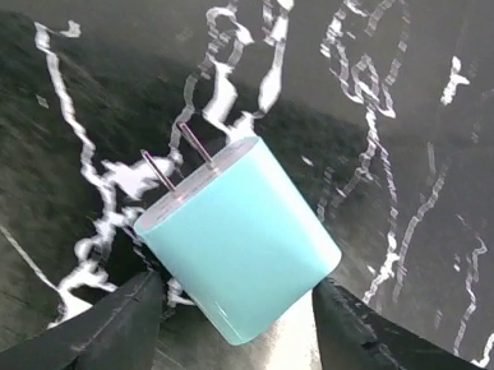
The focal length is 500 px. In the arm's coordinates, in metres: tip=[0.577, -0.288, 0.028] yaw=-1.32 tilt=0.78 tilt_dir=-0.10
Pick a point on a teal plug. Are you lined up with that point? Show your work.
Teal plug: at (234, 230)
Going straight down, the gripper lands at: (234, 289)
Gap right in the picture ~ -0.004 m
Gap up in the picture ~ 0.021 m
Picture right, in the arm's axes = (cos(yaw), sin(yaw)) = (cos(-1.32), sin(-1.32)) = (0.248, -0.969)
Picture up, in the arm's axes = (-sin(yaw), cos(yaw)) = (0.969, 0.248)
Move = gap right * picture right + gap up * picture up = -0.004 * (0.248, -0.969) + 0.021 * (0.969, 0.248) = (0.019, 0.009) m
Goal = tip + move = (0.577, -0.288) + (0.019, 0.009) = (0.596, -0.279) m
Distance to move = sqrt(0.019**2 + 0.009**2) = 0.021 m
Lined up (within 0.02 m)? 0.021 >= 0.02, so no
